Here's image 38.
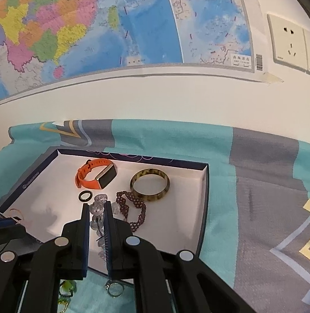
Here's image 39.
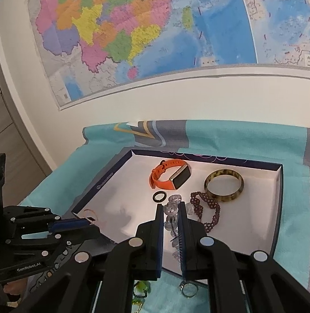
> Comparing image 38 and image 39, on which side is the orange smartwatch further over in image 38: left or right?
left
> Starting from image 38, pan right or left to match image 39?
left
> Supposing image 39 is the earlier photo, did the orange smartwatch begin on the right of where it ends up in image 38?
yes
